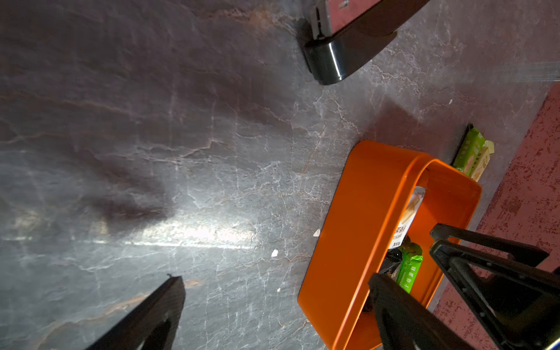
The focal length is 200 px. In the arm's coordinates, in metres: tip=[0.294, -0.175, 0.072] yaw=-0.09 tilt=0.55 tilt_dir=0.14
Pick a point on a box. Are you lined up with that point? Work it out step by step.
Box: at (364, 212)
Where the gripper would land: (235, 221)
Gap right in the picture ≈ 0.097 m
Gap up in the picture ≈ -0.004 m
Picture right, in the arm's axes = (cos(yaw), sin(yaw)) = (cos(-0.09), sin(-0.09)) = (0.996, -0.090)
Picture up, in the arm's axes = (-sin(yaw), cos(yaw)) = (0.090, 0.996)
Move = gap right × picture right + gap up × picture up = 0.097 × (0.996, -0.090) + (-0.004) × (0.090, 0.996) = (0.096, -0.013) m
New position = tip + move = (0.294, -0.175) + (0.096, -0.013) = (0.390, -0.188) m
Length of the move = √(0.096² + (-0.013)²) = 0.097 m
Lined up (within 0.02 m)? 0.097 ≥ 0.02, so no
